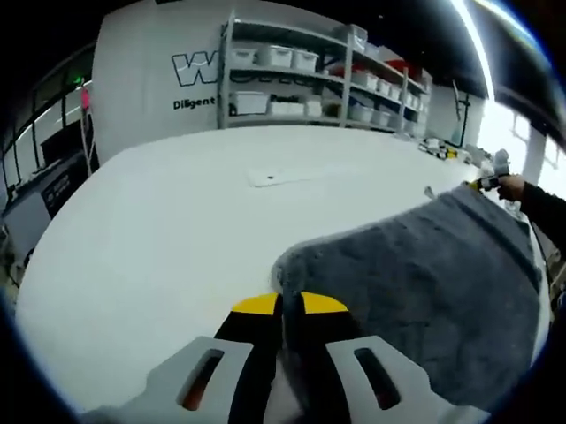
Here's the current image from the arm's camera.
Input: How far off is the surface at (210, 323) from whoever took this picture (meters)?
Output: Its depth is about 0.097 m.
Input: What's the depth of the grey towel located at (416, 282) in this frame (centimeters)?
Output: It's roughly 11.4 cm from the lens.
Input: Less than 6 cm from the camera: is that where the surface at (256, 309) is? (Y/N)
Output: N
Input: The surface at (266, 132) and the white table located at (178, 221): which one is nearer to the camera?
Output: The white table located at (178, 221) is nearer the lens.
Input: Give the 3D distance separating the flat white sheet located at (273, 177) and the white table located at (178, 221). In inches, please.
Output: That's roughly 6.3 in.
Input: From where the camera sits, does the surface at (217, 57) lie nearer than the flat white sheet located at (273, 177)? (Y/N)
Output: N
